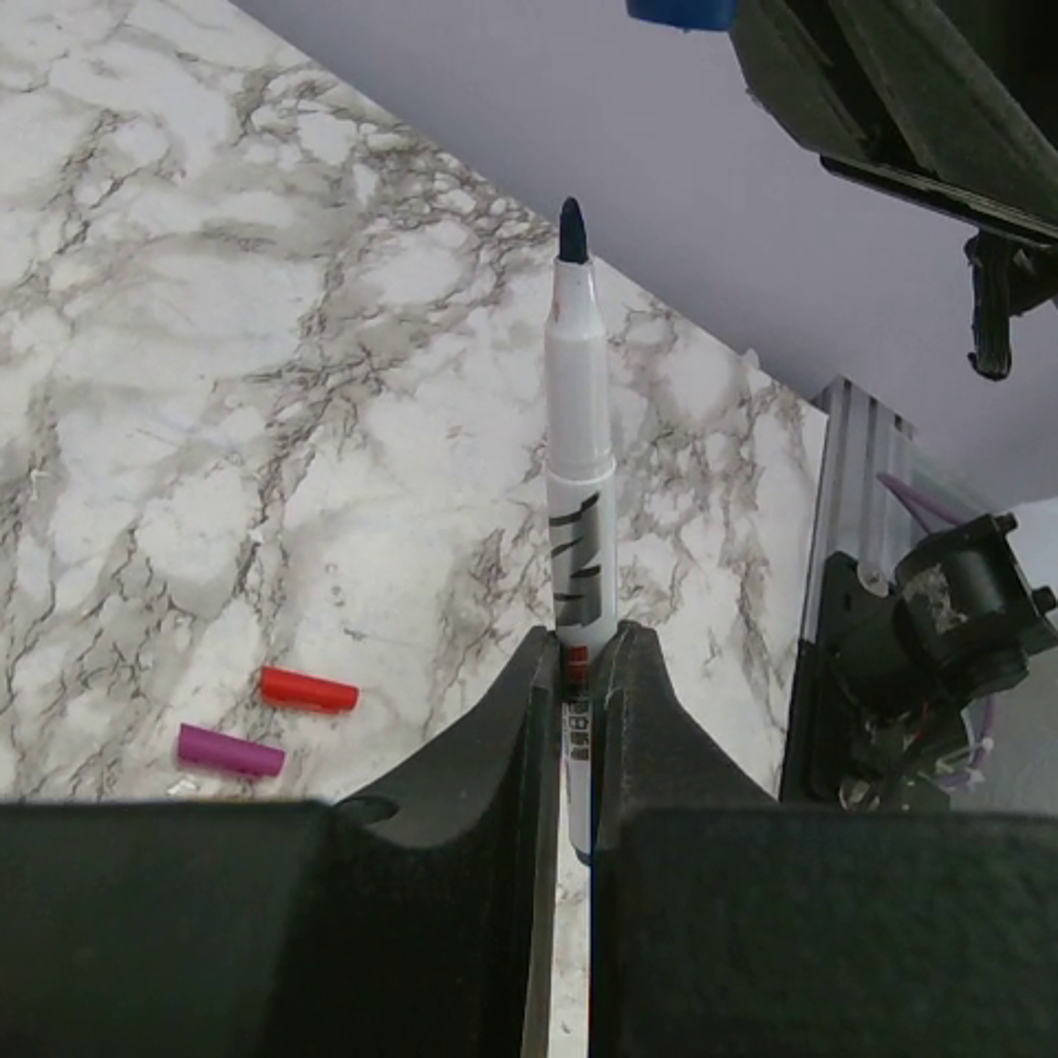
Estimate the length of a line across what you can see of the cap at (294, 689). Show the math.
Real size ≈ 4.0 cm
Edge pixels: (260, 682), (355, 704)
Size in pixels = √((355 − 260)² + (704 − 682)²) = 98 px
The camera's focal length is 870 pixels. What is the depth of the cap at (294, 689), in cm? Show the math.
Distance = focal length × real size / size in pixels = 870 × 4.0 / 98 = 35.5 cm
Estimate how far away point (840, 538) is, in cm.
64.7
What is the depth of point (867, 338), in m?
0.73
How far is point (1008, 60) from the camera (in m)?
0.11
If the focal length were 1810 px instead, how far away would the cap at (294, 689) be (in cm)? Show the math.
Distance = focal length × real size / size in pixels = 1810 × 4.0 / 98 = 73.9 cm
